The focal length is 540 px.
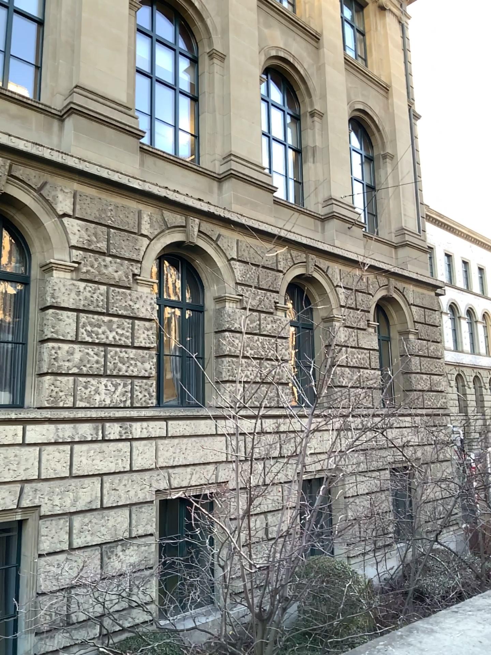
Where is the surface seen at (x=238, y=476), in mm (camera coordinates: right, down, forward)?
(-28, 668, 2334)

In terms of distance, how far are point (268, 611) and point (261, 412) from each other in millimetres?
734

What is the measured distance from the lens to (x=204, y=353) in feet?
7.07

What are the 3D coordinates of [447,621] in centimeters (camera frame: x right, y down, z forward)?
(74, 110, 199)

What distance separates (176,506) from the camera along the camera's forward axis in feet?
8.24

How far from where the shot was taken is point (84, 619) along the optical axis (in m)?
2.29

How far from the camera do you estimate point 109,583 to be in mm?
2350

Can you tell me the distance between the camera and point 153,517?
2.51 m

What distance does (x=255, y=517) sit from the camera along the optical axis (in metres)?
2.00

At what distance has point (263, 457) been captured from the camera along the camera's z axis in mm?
2055

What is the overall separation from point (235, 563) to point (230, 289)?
1.04 metres

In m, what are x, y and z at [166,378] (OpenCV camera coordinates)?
(-0.36, 0.27, 2.52)

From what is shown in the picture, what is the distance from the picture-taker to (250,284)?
2168 millimetres

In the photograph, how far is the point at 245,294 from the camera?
85.0 inches
